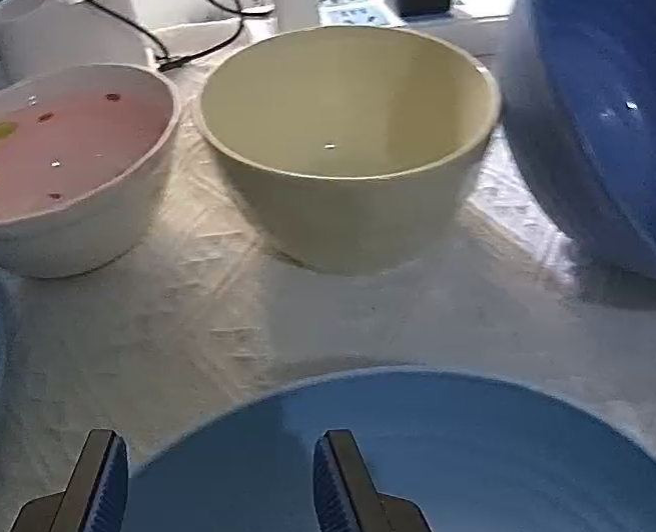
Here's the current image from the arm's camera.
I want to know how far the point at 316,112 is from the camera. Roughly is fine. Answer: 28 cm
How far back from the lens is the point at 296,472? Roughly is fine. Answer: 18 cm
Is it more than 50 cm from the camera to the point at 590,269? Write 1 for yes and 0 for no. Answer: 0
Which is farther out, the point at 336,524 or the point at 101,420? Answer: the point at 101,420
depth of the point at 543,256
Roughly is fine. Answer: 26 cm
